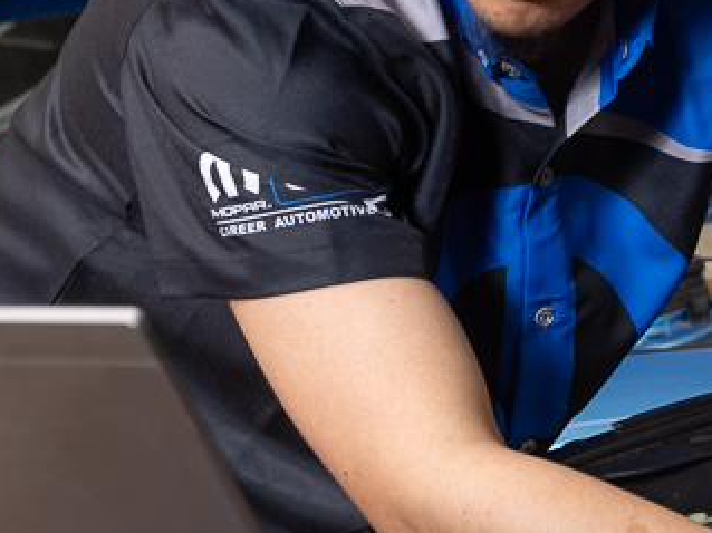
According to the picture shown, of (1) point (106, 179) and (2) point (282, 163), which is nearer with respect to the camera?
(2) point (282, 163)

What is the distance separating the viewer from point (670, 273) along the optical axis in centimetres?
141

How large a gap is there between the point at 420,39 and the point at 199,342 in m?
0.30

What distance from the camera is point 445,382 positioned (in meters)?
0.99

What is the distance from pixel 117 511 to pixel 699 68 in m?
0.83

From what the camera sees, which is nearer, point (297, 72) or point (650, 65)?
point (297, 72)

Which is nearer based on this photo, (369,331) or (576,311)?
(369,331)

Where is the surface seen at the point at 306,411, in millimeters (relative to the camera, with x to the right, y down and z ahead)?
(-27, 84, 1036)

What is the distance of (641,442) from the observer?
4.11 feet

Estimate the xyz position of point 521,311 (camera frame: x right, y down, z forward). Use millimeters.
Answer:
(126, 34, 1345)

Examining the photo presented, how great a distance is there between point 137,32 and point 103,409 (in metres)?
0.60

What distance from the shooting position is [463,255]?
1.31 meters

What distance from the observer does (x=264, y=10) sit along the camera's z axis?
112 cm

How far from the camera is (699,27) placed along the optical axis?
52.7 inches

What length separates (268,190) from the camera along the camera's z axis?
106cm

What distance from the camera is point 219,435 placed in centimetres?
136

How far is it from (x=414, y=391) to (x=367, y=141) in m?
0.20

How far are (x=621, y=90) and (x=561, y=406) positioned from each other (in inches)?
10.5

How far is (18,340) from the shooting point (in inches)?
24.2

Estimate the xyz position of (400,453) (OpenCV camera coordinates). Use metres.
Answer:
(0.03, 0.10, 0.98)

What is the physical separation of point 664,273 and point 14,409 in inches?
33.9
